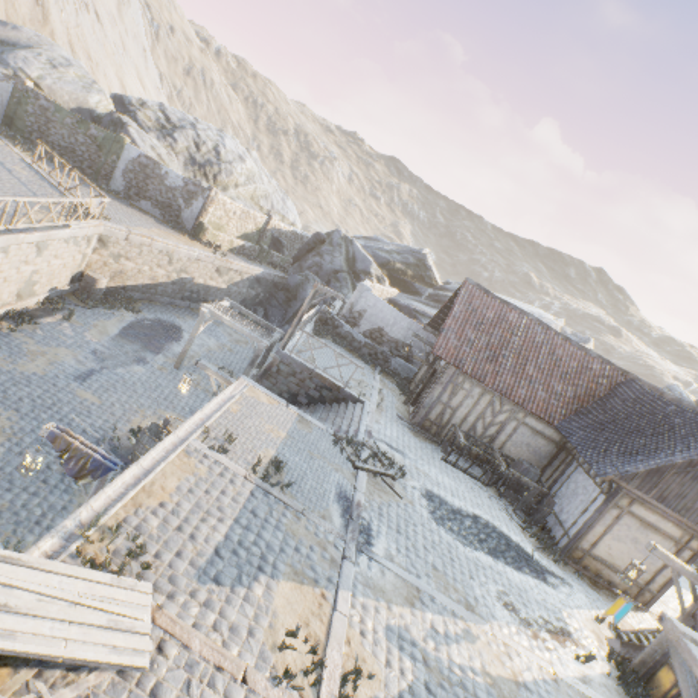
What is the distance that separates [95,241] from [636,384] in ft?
77.5

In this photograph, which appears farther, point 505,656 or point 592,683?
point 592,683

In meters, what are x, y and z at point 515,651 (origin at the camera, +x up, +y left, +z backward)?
(-6.13, -3.31, -10.25)

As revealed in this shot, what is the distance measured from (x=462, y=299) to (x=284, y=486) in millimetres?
12811

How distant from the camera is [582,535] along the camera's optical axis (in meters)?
15.8

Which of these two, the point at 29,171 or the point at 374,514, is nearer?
the point at 374,514

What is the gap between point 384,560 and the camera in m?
10.4

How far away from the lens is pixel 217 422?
11542mm

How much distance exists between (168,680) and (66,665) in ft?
3.90

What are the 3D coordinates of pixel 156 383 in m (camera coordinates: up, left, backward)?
(-1.33, 7.53, -18.24)

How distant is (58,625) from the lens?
17.1ft

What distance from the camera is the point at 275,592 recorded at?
7.83m

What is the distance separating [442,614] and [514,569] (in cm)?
450

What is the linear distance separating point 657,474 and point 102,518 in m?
15.2

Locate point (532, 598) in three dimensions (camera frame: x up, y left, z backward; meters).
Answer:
(-6.23, -4.51, -12.70)

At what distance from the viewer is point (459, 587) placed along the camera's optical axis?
36.7 feet

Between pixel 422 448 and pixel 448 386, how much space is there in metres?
2.83

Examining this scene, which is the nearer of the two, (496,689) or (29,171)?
(496,689)

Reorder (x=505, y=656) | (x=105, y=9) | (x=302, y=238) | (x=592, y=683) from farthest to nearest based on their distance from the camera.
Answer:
(x=105, y=9), (x=302, y=238), (x=592, y=683), (x=505, y=656)

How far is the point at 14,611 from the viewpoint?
5.02m

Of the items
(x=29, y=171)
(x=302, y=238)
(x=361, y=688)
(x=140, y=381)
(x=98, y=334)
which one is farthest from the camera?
(x=302, y=238)

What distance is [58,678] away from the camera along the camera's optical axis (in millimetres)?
4935

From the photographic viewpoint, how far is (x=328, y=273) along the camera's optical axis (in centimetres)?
3429
